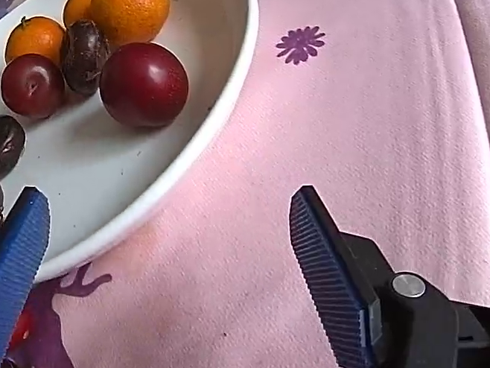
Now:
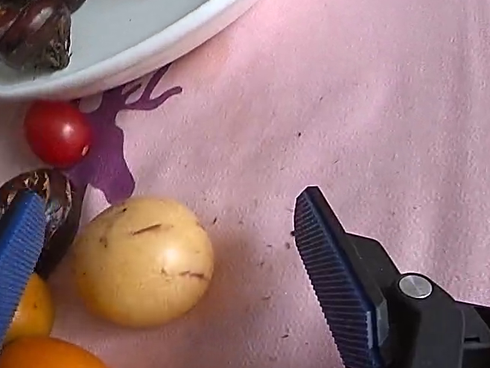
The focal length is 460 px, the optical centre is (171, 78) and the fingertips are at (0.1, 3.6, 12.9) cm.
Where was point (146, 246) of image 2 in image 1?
out of view
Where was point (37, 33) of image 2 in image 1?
out of view
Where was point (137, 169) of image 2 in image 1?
[76, 358]
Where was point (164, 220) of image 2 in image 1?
out of view
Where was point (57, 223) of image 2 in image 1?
out of view
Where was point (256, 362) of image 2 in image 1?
out of view
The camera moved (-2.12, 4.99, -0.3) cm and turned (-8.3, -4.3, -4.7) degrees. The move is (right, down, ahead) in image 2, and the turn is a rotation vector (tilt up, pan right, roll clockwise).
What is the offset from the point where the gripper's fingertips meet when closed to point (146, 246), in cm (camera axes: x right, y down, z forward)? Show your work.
Same point in image 1: out of view, so can't triangulate
Depth ≈ 12.4 cm
Right of the camera ≈ -0.7 cm
Down from the camera ≈ 4.8 cm
Offset = (right, down, depth) - fingertips = (-0.7, 4.8, 12.4) - (0.1, 3.6, 12.9) = (-0.8, 1.2, -0.5) cm
If I closed now, would that point be between the fingertips? yes
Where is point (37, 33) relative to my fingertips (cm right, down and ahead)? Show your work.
Same point in image 1: out of view, so can't triangulate
Depth ≈ 21.4 cm
Right of the camera ≈ -6.4 cm
Down from the camera ≈ -2.1 cm
Offset = (right, down, depth) - fingertips = (-6.4, -2.1, 21.4) - (0.1, 3.6, 12.9) = (-6.5, -5.7, 8.5) cm
If I closed now, would that point be between the fingertips? no
